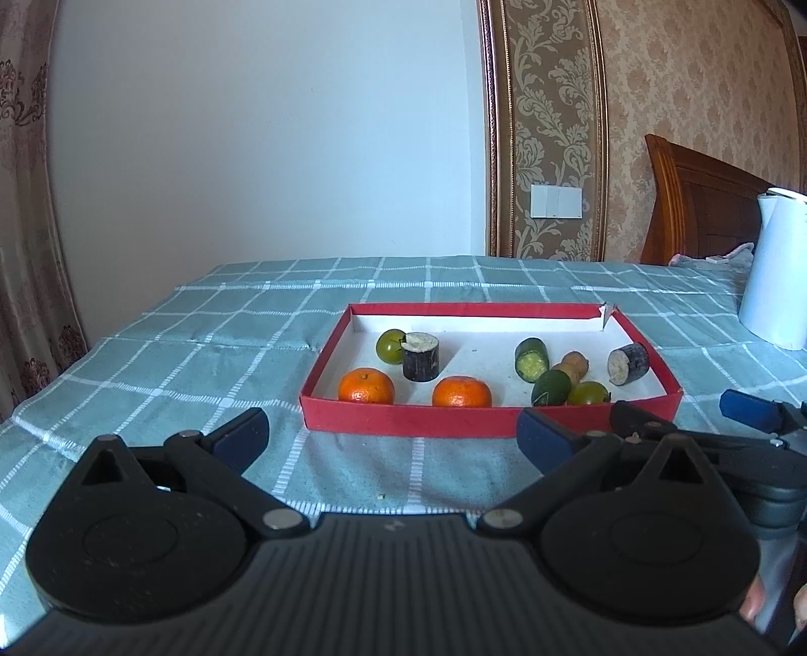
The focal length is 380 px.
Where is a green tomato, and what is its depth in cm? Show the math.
Position in the image: (388, 347)
Edge pixels: (388, 364), (391, 329)
Size in the image = √((391 − 388)² + (364 − 329)²) = 35 px
True size ≈ 3.3 cm
Distance = focal length × true size / size in the image = 380 × 3.3 / 35 = 35.8 cm
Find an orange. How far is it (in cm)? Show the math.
Position in the image: (365, 383)
Edge pixels: (340, 383), (394, 387)
Size in the image = √((394 − 340)² + (387 − 383)²) = 54 px
True size ≈ 4.0 cm
Distance = focal length × true size / size in the image = 380 × 4.0 / 54 = 28.1 cm
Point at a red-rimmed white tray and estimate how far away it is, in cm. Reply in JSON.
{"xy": [480, 335], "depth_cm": 40.8}
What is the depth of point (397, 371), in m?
0.35
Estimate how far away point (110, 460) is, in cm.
7.2
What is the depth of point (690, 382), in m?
0.29
